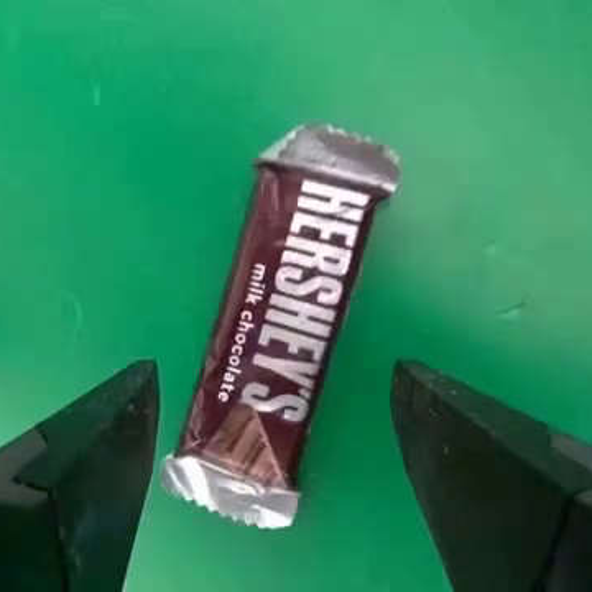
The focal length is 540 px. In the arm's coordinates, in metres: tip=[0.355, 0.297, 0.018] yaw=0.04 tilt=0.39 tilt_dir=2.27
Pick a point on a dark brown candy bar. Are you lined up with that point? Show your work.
Dark brown candy bar: at (328, 173)
Spot straight below the gripper: (285, 378)
Offset right in the image ~ 0.009 m
Offset up in the image ~ 0.044 m
Image right, in the arm's axes = (cos(yaw), sin(yaw)) = (cos(0.04), sin(0.04)) = (0.999, 0.040)
Image up, in the arm's axes = (-sin(yaw), cos(yaw)) = (-0.040, 0.999)
Move = offset right * image right + offset up * image up = 0.009 * (0.999, 0.040) + 0.044 * (-0.040, 0.999) = (0.007, 0.044) m
Target = tip + move = (0.355, 0.297) + (0.007, 0.044) = (0.362, 0.341) m
Length of the move = sqrt(0.007**2 + 0.044**2) = 0.045 m
Lined up (within 0.02 m)? 0.045 >= 0.02, so no
